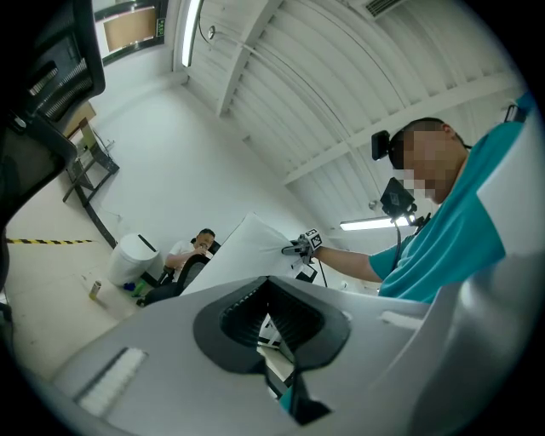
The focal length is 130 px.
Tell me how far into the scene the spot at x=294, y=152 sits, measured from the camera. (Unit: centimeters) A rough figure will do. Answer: 193
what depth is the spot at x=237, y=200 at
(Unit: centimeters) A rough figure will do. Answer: 197
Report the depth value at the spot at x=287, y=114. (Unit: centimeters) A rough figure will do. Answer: 149
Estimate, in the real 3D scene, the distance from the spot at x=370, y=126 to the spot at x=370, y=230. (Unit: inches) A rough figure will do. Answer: 71
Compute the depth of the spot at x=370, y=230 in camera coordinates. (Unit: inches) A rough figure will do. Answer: 81
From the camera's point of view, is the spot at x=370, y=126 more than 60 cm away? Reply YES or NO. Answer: YES.
